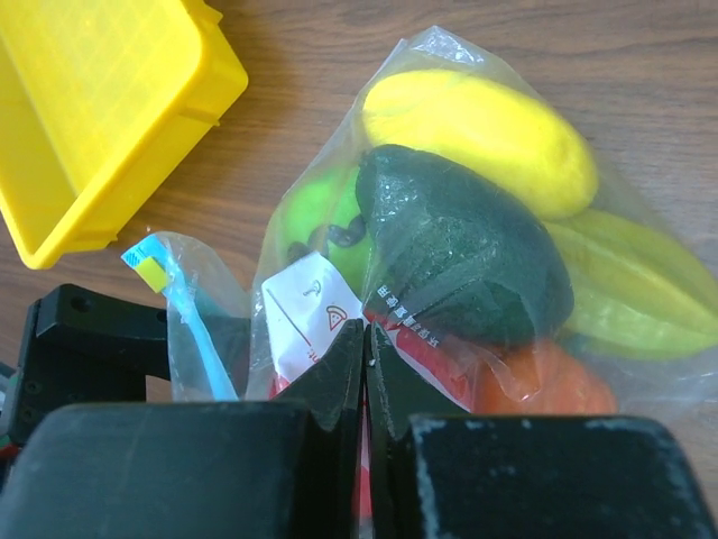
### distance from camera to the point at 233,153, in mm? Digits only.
329

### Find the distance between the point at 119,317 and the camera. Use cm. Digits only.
17.3

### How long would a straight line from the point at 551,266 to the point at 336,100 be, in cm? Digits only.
18.9

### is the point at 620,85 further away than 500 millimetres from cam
No

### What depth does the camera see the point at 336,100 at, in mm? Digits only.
287

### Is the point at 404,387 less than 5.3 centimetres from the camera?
No

